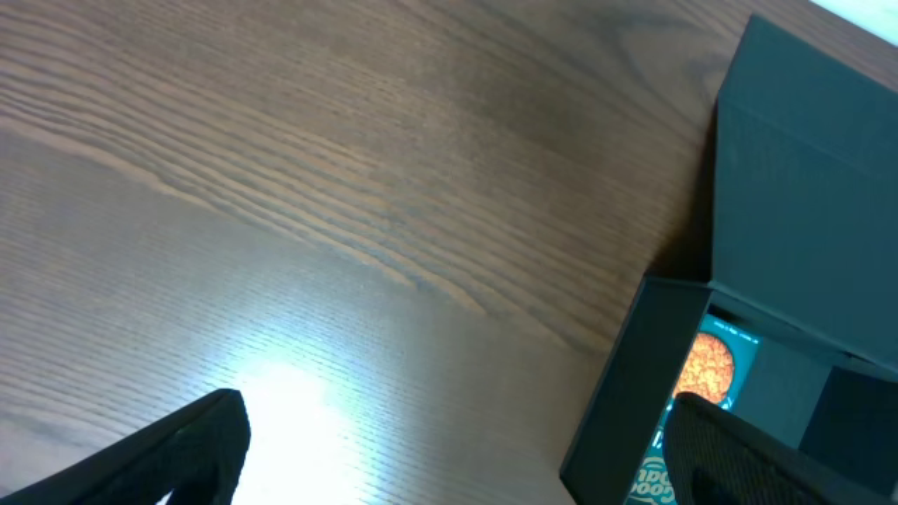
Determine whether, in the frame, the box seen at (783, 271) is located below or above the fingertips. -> above
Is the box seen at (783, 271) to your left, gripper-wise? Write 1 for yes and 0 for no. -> 0
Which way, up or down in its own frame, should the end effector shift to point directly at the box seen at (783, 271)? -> down
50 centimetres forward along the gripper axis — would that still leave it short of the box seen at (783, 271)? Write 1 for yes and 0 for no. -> 0
